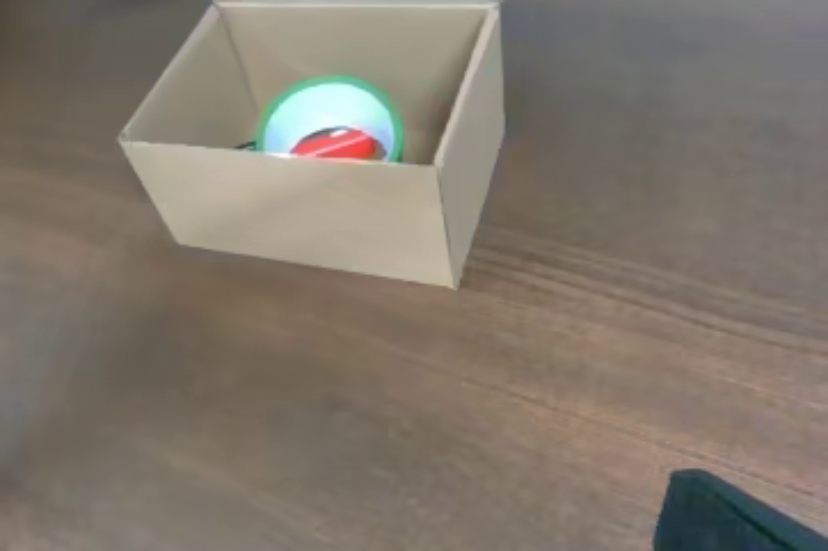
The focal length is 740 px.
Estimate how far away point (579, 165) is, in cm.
46.8
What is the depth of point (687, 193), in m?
0.435
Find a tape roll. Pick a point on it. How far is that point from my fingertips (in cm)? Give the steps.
Where the fingertips would meet: pixel (307, 500), depth ~ 9.5 cm
Tape roll: pixel (328, 104), depth ~ 46.8 cm
Ahead = object depth - fingertip depth = 46.8 - 9.5 = 37.3 cm
Right of the fingertips ~ 1.2 cm
Down from the fingertips ~ -11.3 cm
Total distance = sqrt(ahead**2 + right**2 + down**2) = sqrt(37.3**2 + 1.2**2 + (-11.3)**2) = 39.0 cm
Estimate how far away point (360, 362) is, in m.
0.412
